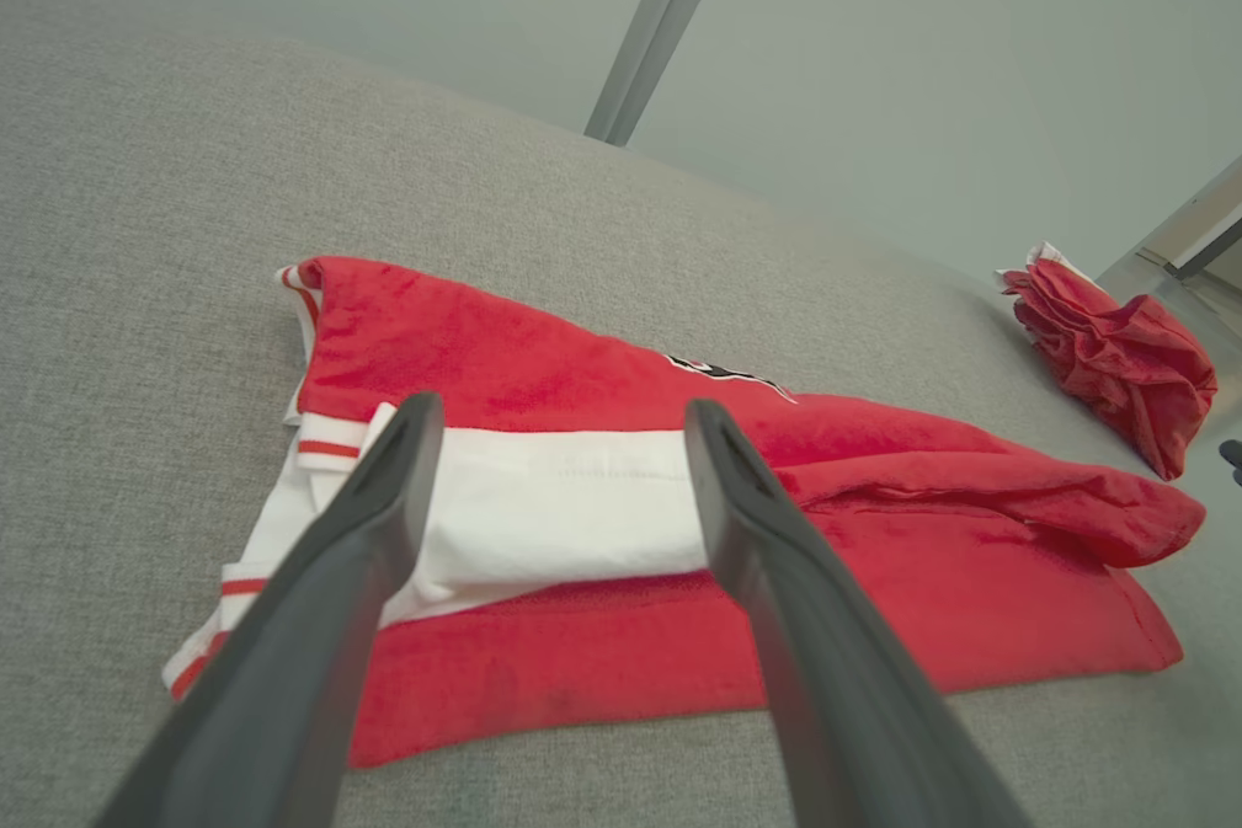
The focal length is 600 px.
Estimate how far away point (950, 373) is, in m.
0.382
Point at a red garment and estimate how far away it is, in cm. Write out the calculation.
Pixel: (1125, 356)
Edge pixels: (1072, 395), (1157, 301)
Size in pixels = sqrt((1157 - 1072)^2 + (395 - 301)^2) = 127 px
Real size: about 8.4 cm
Distance = focal length * real size / size in pixels = 600 * 8.4 / 127 = 39.7 cm
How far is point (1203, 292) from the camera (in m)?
2.883
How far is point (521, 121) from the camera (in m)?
0.409
